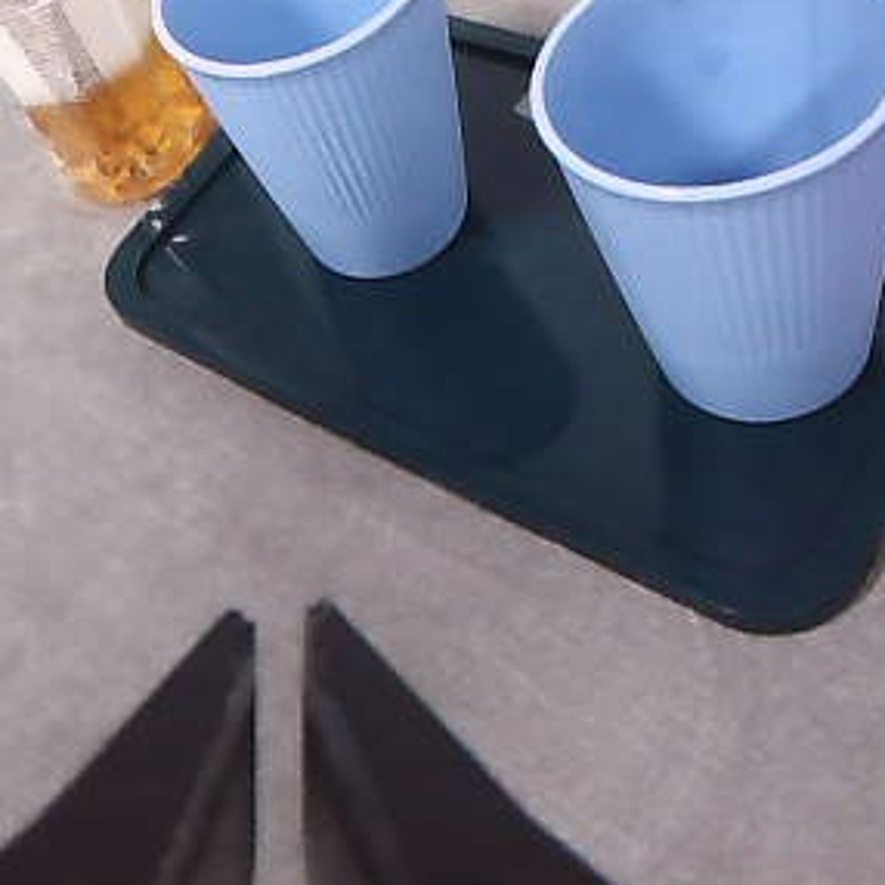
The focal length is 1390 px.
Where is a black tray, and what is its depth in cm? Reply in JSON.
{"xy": [490, 369], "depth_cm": 41.6}
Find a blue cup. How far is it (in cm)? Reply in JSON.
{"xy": [298, 7], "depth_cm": 43.2}
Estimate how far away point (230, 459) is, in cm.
43.3
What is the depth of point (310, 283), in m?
0.461
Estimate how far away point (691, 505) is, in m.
0.368
